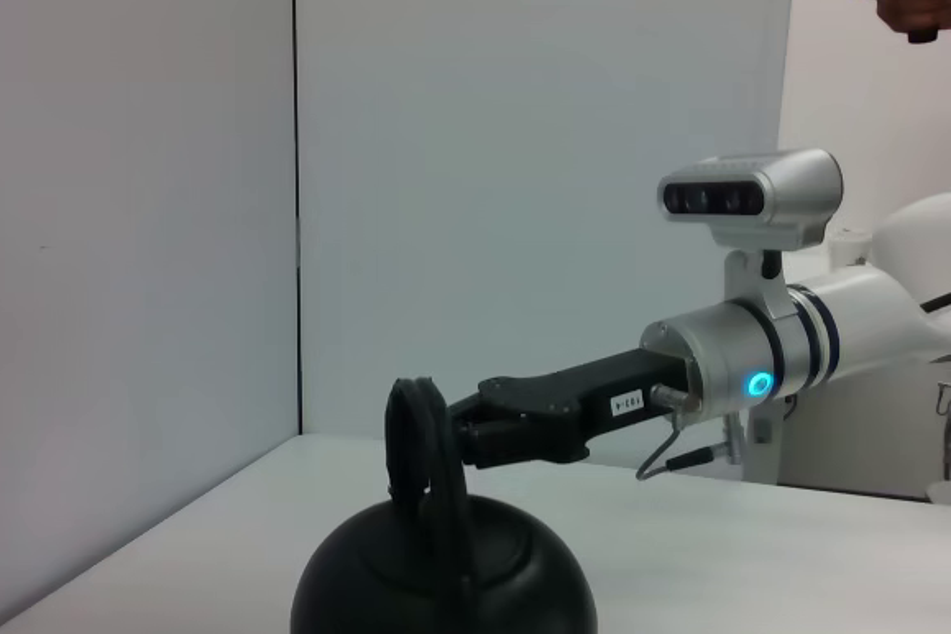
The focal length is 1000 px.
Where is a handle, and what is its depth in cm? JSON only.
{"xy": [422, 457], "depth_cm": 42.5}
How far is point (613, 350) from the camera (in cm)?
85.1
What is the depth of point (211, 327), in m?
0.778
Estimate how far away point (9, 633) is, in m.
0.572
